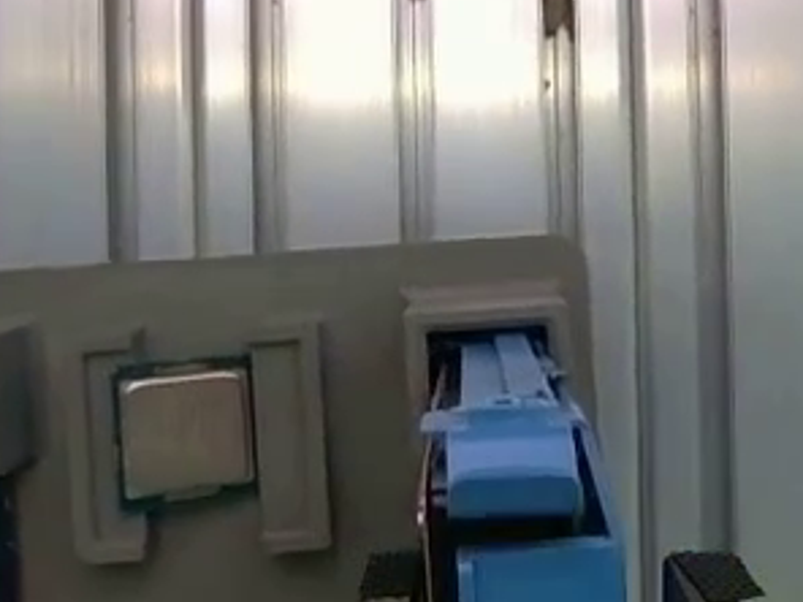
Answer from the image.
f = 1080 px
[request] Can you estimate how wide the small square silver chip actually is?
[reply] About 0.033 m.
[request] Estimate the camera's range to the small square silver chip.
[reply] About 0.272 m.
